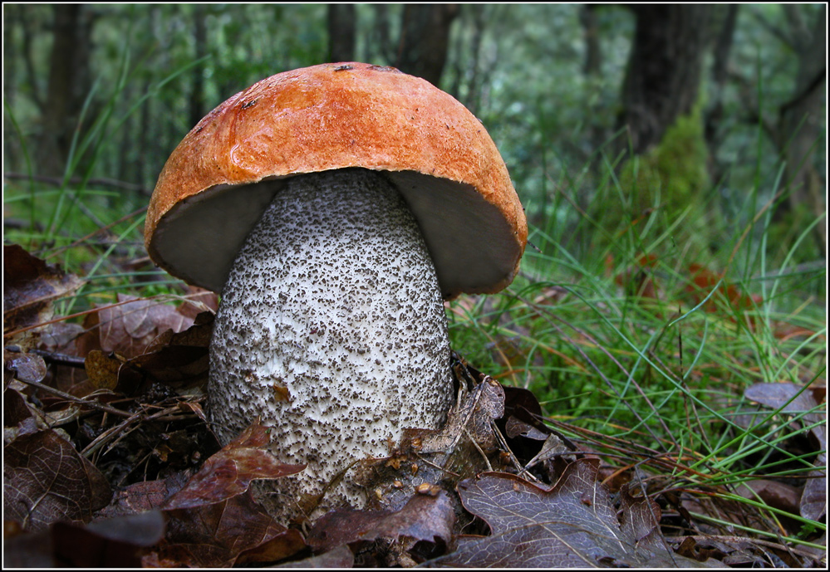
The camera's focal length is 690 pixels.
(1) Compare the curled dry leaf near [559, 524] with the mushroom: which one is closer to the camera?
Solution: The curled dry leaf
(2) Can the hand, opened 0.052 m, get around the mushroom? Write 1 for yes and 0 for no.
Solution: 0
